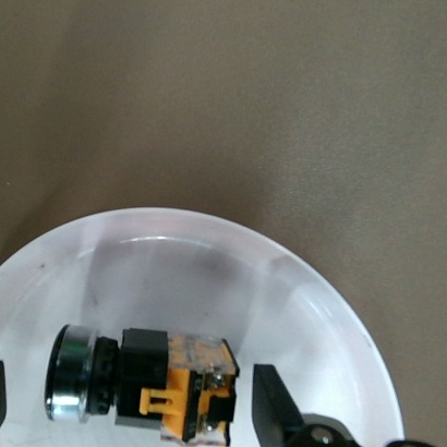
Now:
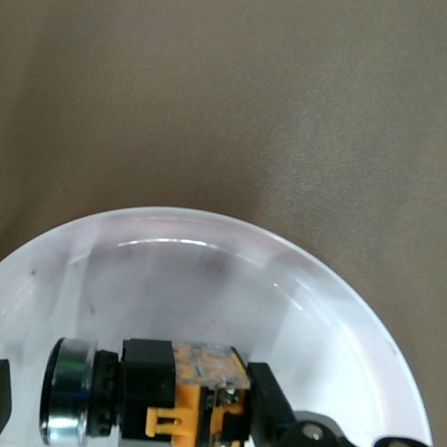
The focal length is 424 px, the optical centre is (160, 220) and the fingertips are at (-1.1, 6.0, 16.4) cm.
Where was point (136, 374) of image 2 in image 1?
[132, 358]
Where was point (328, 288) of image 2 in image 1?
[313, 287]
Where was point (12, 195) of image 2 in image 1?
[26, 194]
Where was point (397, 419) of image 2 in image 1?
[373, 409]
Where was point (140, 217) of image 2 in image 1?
[140, 216]
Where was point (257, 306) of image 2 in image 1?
[247, 302]
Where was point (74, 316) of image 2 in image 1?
[79, 306]
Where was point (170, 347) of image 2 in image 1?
[166, 336]
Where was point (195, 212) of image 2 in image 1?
[191, 213]
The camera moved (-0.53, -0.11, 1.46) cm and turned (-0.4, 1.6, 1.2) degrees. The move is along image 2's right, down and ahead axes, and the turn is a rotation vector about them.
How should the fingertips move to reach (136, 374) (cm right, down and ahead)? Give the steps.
Match in image 1: (132, 358)
Lens distortion: small
With the camera's turn undone = (132, 358) rotated by (0.4, -1.6, -1.2) degrees = (123, 356)
Parallax in y = 356 − 374 = -18 px
Pixels from centre = 356 − 220 = 136 px
Depth = (focal length × move down − pixels from centre × move ahead) ÷ parallax = (424 × (-0.11) − 136 × 1.46) ÷ (-18) = (-46.64 − 198.56) ÷ (-18) = -245.2 ÷ (-18) = 13.6 cm
Right of the camera = (x − centre x) × depth ÷ focal length = (136 − 160) × 13.6 ÷ 424 = -0.8 cm
Down from the camera = (y − centre y) × depth ÷ focal length = (374 − 220) × 13.6 ÷ 424 = 4.9 cm
From the fingertips = (right, down, depth) − fingertips = (-0.8, 4.9, 13.6) − (-1.1, 6.0, 16.4) = (0.3, -1.1, -2.8) cm
Between the fingers? maybe
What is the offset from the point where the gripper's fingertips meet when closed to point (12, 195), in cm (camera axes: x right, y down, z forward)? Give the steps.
Match in image 1: (26, 194)
Lens distortion: small
With the camera's turn undone = (26, 194) rotated by (0.4, -1.6, -1.2) degrees = (12, 194)
Parallax in y = 194 − 195 = -1 px, too small to triangulate
Depth ≈ 17.3 cm
Right of the camera = (x − centre x) × depth ÷ focal length = (12 − 160) × 17.3 ÷ 424 = -6.0 cm
Down from the camera = (y − centre y) × depth ÷ focal length = (195 − 220) × 17.3 ÷ 424 = -1.0 cm
From the fingertips = (right, down, depth) − fingertips = (-6.0, -1.0, 17.3) − (-1.1, 6.0, 16.4) = (-4.9, -7.0, 0.9) cm
Between the fingers? no
